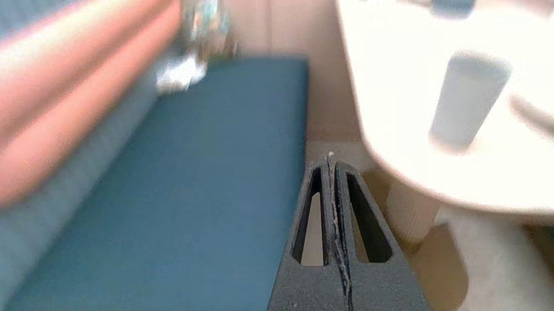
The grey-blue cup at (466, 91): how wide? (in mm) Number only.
64
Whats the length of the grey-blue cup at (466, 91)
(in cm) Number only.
12
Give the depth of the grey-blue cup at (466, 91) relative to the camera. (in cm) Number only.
39
